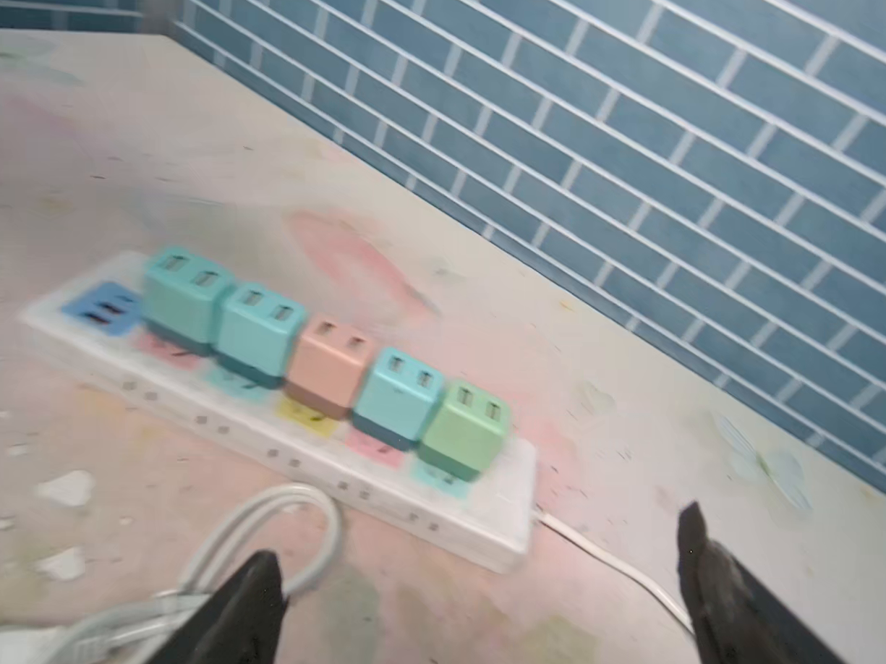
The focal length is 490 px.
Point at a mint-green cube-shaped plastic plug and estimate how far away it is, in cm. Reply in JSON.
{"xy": [463, 438], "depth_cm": 27.6}
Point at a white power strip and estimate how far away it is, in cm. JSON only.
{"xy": [474, 519], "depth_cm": 27.6}
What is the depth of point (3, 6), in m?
0.571
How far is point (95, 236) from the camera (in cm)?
36.2
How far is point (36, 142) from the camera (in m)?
0.415
